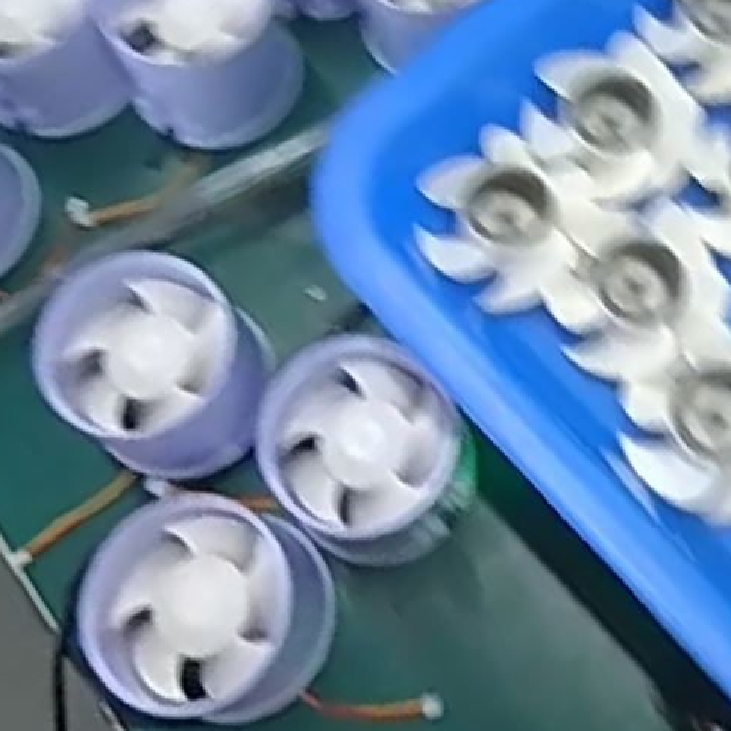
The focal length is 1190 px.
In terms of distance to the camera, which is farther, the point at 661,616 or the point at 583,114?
the point at 583,114

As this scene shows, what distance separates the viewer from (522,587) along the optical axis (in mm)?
359

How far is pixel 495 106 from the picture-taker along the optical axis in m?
0.307

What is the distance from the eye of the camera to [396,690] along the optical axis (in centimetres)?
35.8

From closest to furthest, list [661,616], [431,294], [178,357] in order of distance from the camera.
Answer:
1. [661,616]
2. [431,294]
3. [178,357]

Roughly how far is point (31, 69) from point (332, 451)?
0.155m

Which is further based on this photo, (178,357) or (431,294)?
(178,357)

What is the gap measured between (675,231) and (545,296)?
0.037 m

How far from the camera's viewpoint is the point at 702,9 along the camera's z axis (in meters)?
0.306

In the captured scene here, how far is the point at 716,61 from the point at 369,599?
0.607 feet

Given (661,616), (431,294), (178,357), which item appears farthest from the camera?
(178,357)

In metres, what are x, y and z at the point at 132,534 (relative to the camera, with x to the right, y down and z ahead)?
(-0.058, 0.042, 0.327)

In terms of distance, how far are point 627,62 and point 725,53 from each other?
0.027 m

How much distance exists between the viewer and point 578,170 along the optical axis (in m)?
0.300

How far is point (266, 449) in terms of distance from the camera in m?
0.332

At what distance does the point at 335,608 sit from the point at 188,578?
4.9 cm

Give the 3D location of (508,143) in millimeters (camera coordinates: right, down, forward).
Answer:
(37, -58, 304)

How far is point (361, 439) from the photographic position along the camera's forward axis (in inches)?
13.00

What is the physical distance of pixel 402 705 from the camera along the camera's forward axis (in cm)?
35.1

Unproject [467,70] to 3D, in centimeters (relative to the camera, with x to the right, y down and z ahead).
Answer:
(2.6, -7.6, 30.0)

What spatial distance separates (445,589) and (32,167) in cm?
19.8

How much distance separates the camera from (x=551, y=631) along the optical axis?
1.162ft
